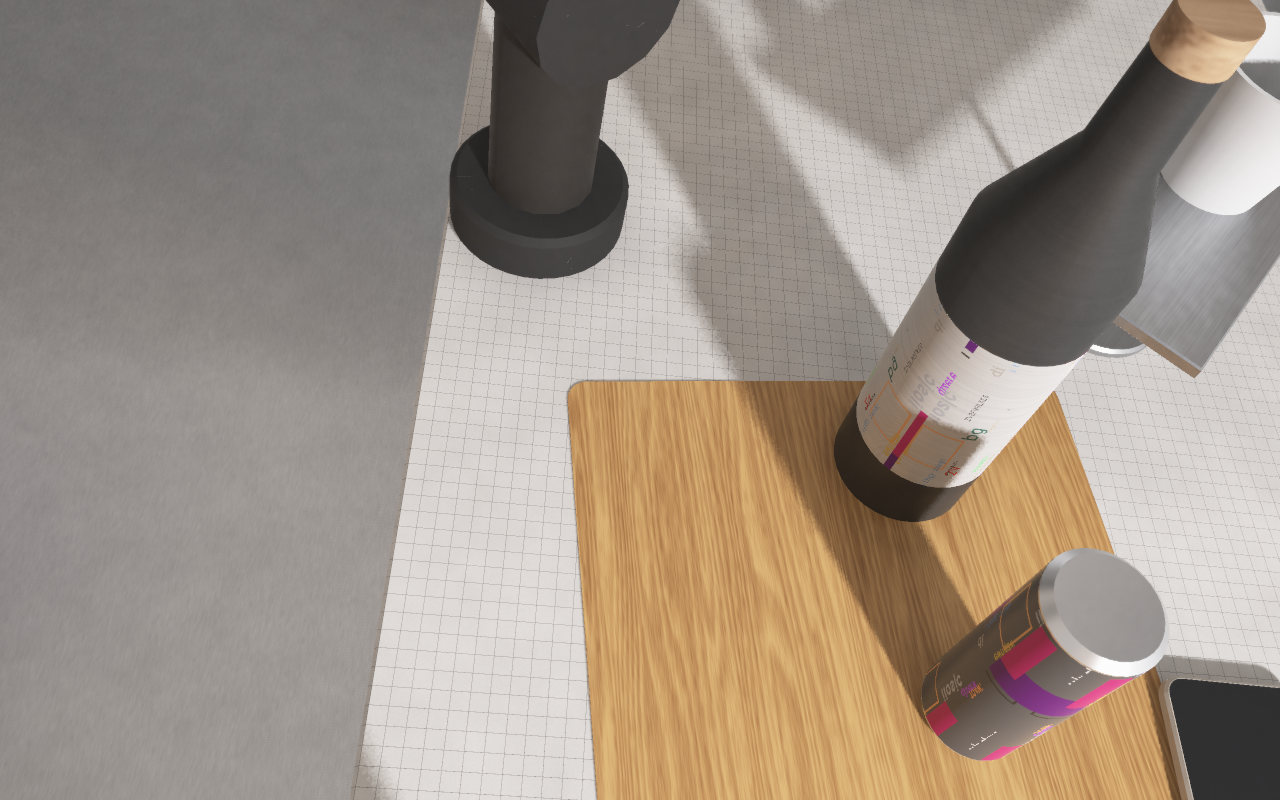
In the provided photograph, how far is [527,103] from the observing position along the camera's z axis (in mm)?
547

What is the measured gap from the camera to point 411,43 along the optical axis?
2081mm

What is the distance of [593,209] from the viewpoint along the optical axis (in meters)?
0.62

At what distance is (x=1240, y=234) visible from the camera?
0.57 metres

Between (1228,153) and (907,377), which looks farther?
(1228,153)

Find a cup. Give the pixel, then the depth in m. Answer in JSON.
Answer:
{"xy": [1235, 136], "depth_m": 0.532}

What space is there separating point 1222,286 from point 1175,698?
0.21 meters

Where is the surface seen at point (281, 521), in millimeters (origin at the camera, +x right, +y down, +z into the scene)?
(-507, 172, 1513)

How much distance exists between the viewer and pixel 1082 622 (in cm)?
41.0

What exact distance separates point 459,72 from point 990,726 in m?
1.83

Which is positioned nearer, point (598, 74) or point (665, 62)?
point (598, 74)

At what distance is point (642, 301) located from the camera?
635 millimetres

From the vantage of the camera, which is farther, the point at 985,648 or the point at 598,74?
the point at 598,74

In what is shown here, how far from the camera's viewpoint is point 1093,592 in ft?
1.37

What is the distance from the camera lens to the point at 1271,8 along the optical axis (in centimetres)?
259.8

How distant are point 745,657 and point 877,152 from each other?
15.00 inches

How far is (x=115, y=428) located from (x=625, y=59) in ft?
4.24

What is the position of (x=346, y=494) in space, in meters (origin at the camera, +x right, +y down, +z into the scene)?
(-0.425, 0.137, 1.550)
